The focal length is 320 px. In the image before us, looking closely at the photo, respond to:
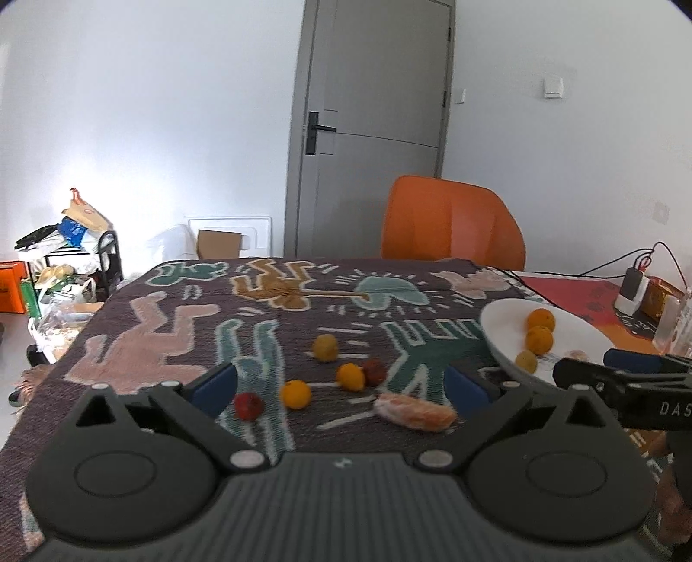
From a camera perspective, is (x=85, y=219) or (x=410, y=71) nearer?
(x=85, y=219)

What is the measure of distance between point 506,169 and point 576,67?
0.595m

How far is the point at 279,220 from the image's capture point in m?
1.707

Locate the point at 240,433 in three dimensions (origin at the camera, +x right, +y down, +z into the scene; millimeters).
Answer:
(-78, 110, 219)

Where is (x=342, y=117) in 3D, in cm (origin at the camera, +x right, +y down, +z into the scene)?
(0.2, -91.1, 154.2)

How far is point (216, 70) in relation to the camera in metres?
1.292

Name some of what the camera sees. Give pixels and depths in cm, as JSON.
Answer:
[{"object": "orange chair", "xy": [452, 225], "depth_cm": 89.5}, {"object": "patterned cloth", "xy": [173, 320], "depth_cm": 34.9}]

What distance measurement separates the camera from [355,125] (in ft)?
5.157

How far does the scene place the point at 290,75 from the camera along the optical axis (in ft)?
4.560

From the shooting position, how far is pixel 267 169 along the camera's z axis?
158.1 cm

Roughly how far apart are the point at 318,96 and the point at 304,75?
143mm

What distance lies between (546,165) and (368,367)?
1.167 meters

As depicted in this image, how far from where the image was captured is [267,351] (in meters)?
0.314

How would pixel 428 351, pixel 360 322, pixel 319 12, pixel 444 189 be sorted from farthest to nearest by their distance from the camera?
1. pixel 319 12
2. pixel 444 189
3. pixel 360 322
4. pixel 428 351

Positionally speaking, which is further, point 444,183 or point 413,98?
point 413,98

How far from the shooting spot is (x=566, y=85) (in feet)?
2.572

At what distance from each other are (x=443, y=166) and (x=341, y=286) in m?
1.581

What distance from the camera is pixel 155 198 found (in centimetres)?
149.9
